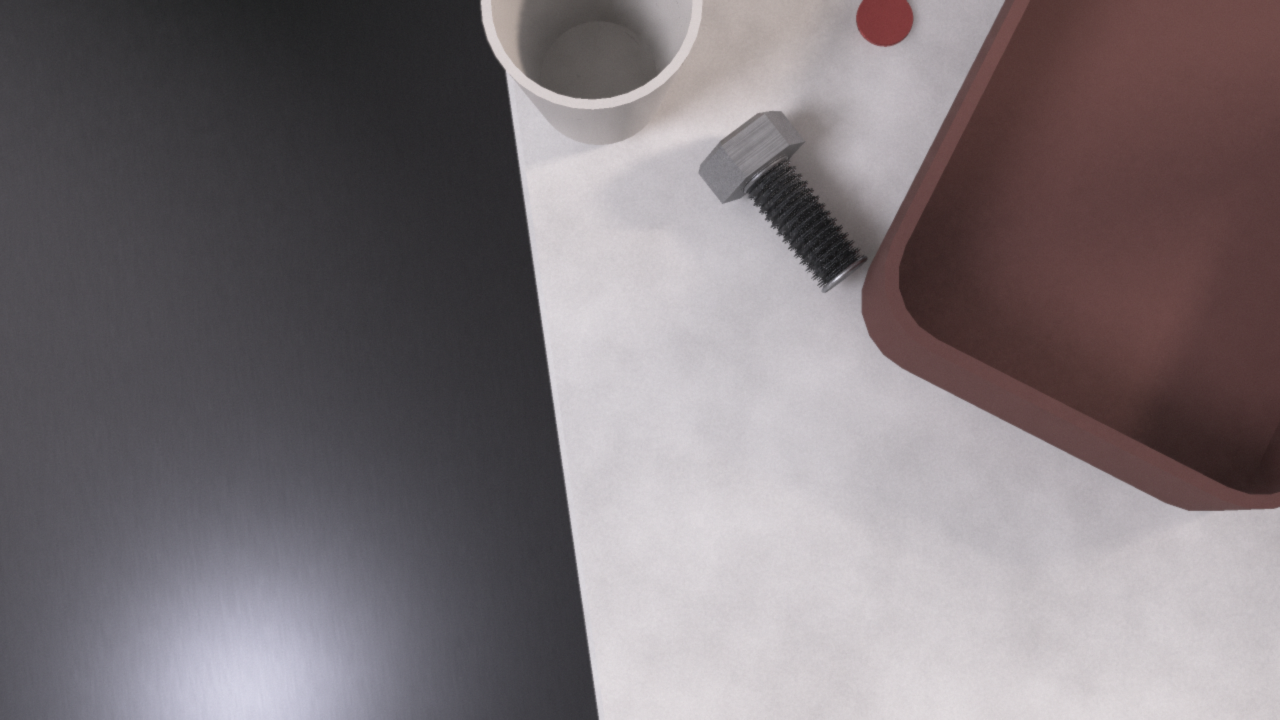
(1) Under 800 millimeters from the camera, the coin @ (884, 21)?
a) Yes b) No
Solution: a
(2) i need the depth for the cup @ (593, 59)
a) 949 millimeters b) 517 millimeters
Solution: b
(3) Which is closer: the spot at (1072, 234), the spot at (196, 393)?
a) the spot at (1072, 234) b) the spot at (196, 393)
Solution: a
(4) Depth of the bolt @ (780, 194) from the viewer?
a) 926 millimeters b) 493 millimeters c) 140 millimeters d) 263 millimeters
Solution: b
(5) Does the spot at (1161, 371) fall at a range of less than 900 millimeters from the camera?
a) Yes b) No
Solution: a
